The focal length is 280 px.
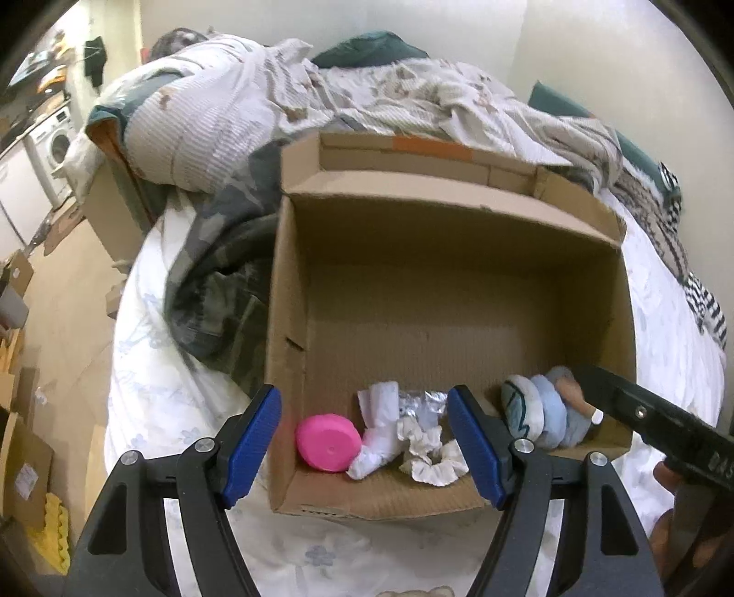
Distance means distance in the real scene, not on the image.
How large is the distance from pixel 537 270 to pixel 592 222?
3.33 inches

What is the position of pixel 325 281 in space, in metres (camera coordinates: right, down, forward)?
(-0.035, -0.028, 0.254)

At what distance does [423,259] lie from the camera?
0.24m

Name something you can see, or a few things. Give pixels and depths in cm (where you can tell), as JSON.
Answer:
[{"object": "white sock", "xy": [380, 432], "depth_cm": 19.7}, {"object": "cardboard box", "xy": [294, 285]}, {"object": "bed", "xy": [152, 377], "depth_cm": 22.2}, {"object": "white scrunchie", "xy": [433, 453], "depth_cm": 18.3}]

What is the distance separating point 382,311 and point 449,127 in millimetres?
346

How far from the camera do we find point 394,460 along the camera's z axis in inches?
7.89

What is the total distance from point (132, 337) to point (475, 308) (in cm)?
37.6

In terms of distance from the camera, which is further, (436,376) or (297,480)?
(436,376)

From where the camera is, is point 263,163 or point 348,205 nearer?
point 348,205

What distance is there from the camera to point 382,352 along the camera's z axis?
0.24 meters

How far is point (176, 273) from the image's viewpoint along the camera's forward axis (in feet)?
0.68

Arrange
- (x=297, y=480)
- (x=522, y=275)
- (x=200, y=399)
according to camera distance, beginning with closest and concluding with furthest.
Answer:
(x=297, y=480) → (x=200, y=399) → (x=522, y=275)

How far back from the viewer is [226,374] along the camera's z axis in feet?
0.79

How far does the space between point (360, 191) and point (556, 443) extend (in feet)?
0.84

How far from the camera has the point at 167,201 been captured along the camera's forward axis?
0.37m

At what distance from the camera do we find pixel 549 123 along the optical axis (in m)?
0.55

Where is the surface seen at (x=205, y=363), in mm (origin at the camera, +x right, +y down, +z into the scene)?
(-152, 48, 237)

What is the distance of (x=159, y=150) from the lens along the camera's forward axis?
0.869 ft
